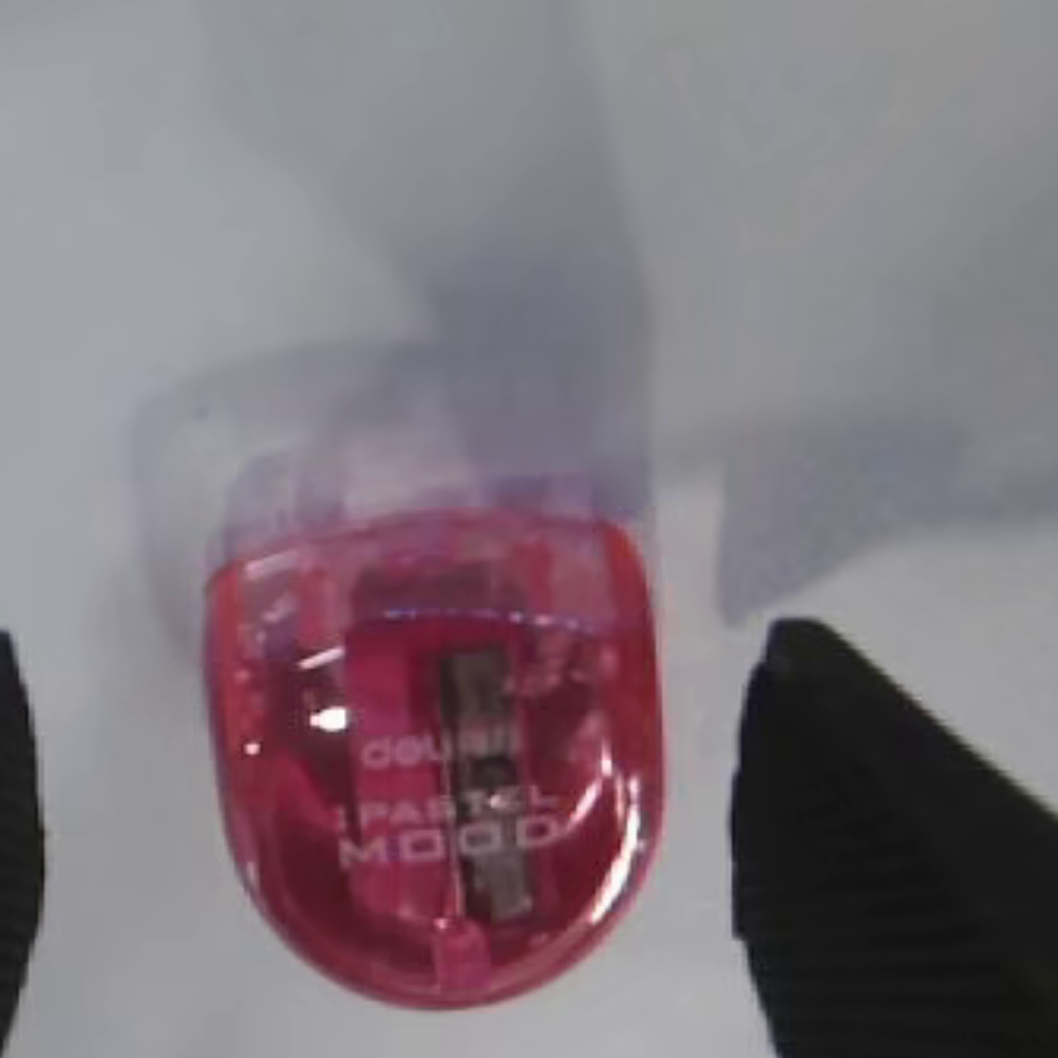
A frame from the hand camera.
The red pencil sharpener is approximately 3.5 cm in width.
